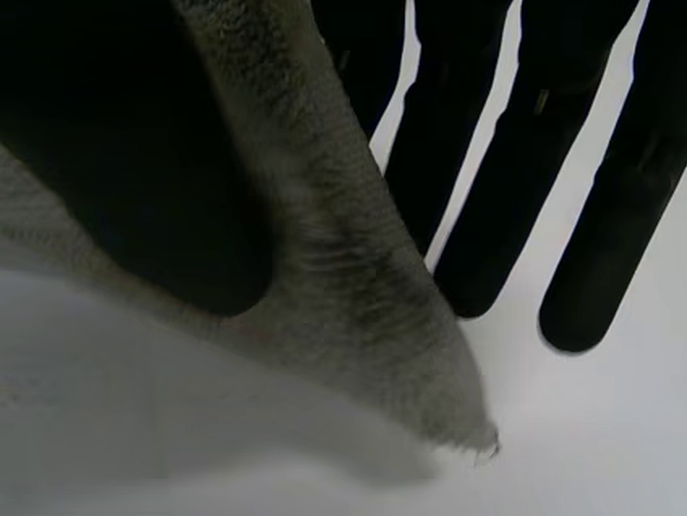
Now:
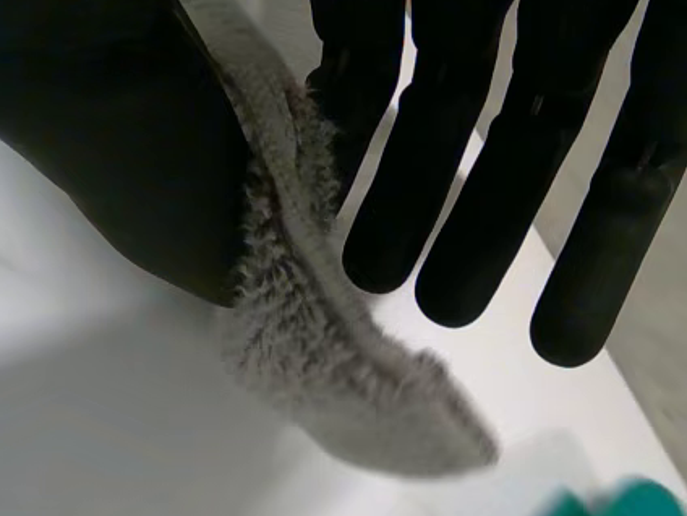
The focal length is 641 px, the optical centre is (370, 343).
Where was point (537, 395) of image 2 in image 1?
out of view
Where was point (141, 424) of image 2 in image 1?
out of view
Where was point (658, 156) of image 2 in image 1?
on the gripper
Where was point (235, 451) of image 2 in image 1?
out of view
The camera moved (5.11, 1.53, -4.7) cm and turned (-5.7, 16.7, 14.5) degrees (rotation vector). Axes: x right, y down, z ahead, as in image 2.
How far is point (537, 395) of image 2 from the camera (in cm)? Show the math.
Same point in image 1: out of view, so can't triangulate
Estimated depth ≈ 42.7 cm
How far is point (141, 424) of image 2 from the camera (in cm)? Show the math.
Same point in image 1: out of view, so can't triangulate
Estimated depth ≈ 20.3 cm
